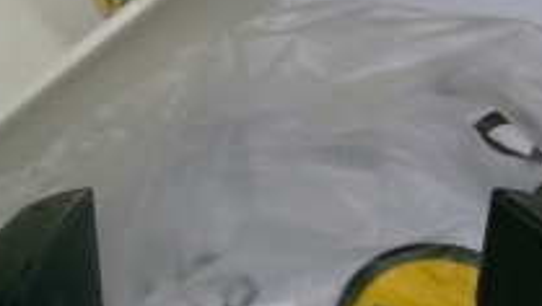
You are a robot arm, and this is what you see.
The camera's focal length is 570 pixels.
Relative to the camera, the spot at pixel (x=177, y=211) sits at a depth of 0.198 metres.
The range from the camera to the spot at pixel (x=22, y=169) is 0.155 metres.
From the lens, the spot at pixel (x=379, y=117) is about 0.220 metres away.
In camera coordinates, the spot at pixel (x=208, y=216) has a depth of 0.208 metres.
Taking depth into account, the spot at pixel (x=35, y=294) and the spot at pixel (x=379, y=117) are 0.168 metres apart.
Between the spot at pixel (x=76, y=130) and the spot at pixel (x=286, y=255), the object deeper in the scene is the spot at pixel (x=286, y=255).
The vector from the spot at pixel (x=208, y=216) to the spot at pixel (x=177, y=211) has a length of 0.015 metres.
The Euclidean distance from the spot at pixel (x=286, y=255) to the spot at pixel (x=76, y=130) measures 0.087 metres.
